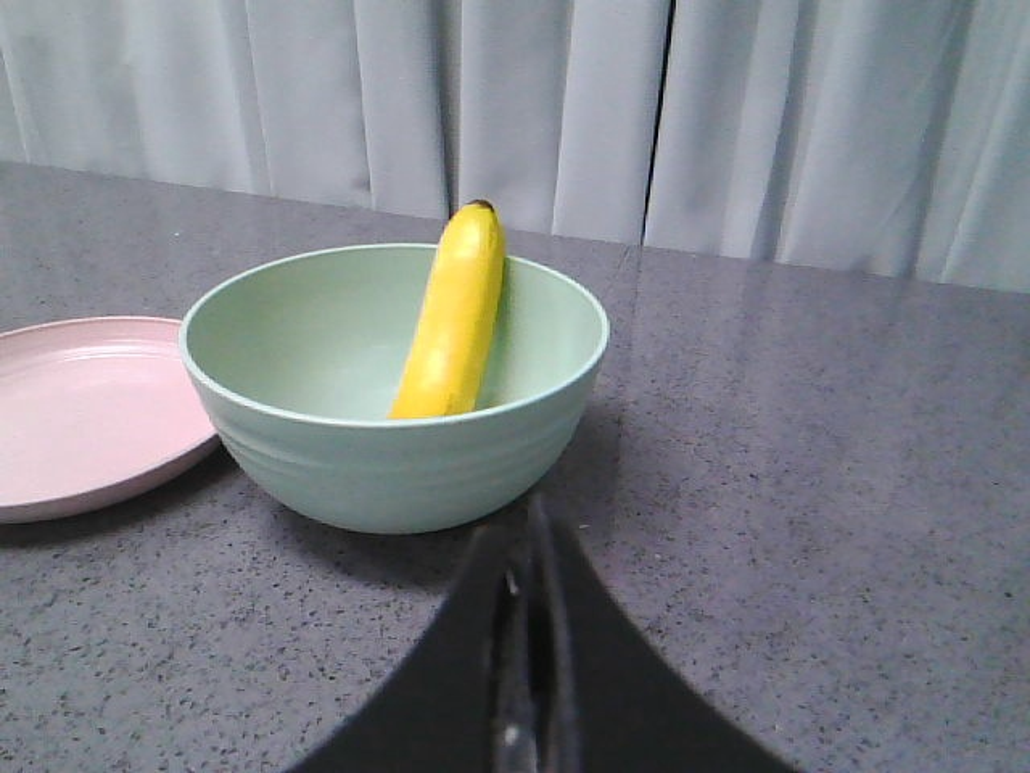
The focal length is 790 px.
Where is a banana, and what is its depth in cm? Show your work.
Pixel: (444, 366)
Endpoints: (422, 305), (493, 325)
Apparent size = sqrt((493 - 422)^2 + (325 - 305)^2) = 74 px
Physical size: about 4.0 cm
Depth = focal length * physical size / apparent size = 790 * 4.0 / 74 = 42.7 cm
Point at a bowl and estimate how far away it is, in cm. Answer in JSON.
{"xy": [295, 347], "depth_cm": 44.3}
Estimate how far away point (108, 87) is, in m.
0.857
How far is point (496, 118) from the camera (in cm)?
75.4
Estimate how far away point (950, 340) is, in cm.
60.7
